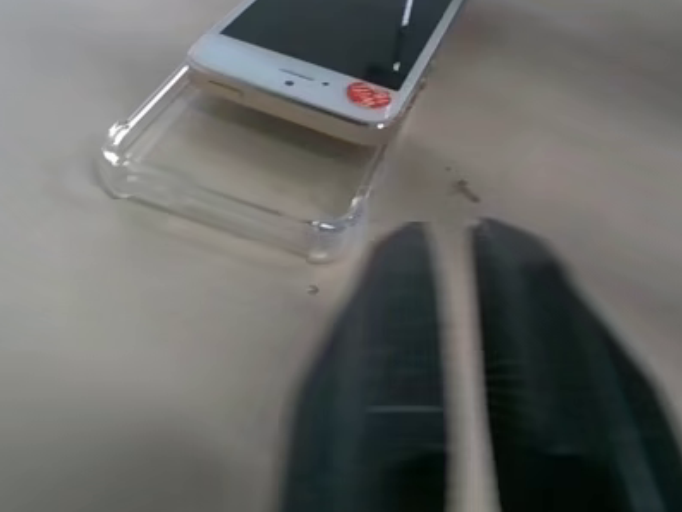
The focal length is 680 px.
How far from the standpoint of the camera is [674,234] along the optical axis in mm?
157

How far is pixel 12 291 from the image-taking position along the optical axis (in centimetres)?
11.6

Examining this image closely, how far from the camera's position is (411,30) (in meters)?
0.178

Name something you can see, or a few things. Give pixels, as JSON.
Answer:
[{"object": "clear plastic phone case", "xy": [227, 160]}]

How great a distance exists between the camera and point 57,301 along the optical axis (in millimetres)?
117

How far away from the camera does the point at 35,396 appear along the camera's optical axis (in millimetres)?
104

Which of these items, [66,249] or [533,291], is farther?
[66,249]

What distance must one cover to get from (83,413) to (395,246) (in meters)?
0.053

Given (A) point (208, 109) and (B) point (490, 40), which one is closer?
(A) point (208, 109)

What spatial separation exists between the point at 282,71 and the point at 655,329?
99 millimetres

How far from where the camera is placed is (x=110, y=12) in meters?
0.176

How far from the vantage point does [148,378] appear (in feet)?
0.359

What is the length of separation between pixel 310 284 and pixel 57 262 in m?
0.045

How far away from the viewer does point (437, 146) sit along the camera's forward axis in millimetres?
166

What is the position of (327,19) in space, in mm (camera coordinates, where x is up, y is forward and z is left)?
(62, 174, 3)

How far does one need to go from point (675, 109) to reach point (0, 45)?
185 mm

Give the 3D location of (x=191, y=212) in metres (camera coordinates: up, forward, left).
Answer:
(0.009, 0.136, 0.029)

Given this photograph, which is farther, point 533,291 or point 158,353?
point 158,353
